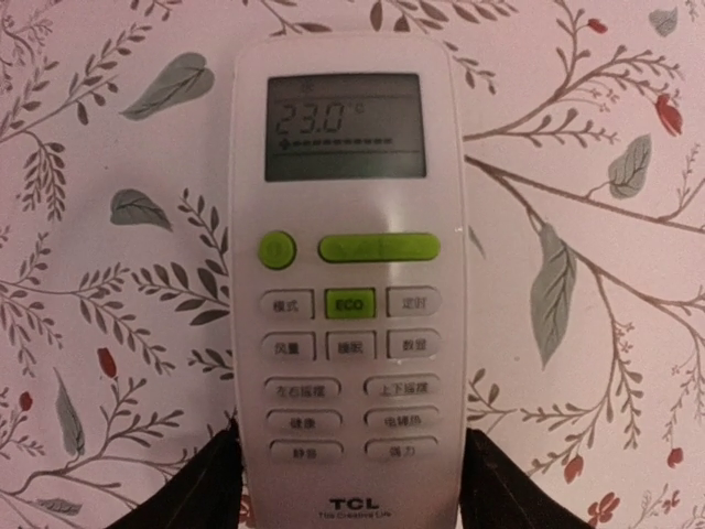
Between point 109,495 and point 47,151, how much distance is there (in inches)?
4.86

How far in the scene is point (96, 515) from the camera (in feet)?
0.32

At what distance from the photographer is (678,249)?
0.10 metres

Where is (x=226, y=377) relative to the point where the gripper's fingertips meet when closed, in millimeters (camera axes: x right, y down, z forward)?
(-34, -19, 4)

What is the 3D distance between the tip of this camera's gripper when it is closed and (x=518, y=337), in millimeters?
56

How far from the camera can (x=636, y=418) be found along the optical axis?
9.7 centimetres

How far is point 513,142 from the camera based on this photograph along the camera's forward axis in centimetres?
9.8

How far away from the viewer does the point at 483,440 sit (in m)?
0.08

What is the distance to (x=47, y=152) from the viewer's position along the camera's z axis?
0.323 feet

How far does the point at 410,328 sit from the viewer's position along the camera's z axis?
0.08m

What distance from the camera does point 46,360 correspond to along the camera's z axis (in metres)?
0.10

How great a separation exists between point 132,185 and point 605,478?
0.18 meters

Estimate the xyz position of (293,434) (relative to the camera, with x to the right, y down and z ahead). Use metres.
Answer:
(-0.013, 0.041, 0.080)

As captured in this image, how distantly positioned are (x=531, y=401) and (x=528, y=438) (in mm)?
12

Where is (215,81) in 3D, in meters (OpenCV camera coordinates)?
(-0.040, -0.053, 0.098)

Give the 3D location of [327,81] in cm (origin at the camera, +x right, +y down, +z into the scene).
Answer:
(-0.5, -4.2, 8.2)

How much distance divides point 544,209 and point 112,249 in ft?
0.42

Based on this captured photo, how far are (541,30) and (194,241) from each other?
5.04 inches

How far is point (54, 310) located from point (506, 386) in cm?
14.4

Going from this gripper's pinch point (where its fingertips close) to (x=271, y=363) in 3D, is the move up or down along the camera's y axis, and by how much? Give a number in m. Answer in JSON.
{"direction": "up", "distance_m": 0.029}

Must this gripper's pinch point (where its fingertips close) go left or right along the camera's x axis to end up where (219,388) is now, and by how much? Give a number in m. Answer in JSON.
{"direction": "left", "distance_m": 0.037}

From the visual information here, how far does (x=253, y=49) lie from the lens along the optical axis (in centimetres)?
8.3
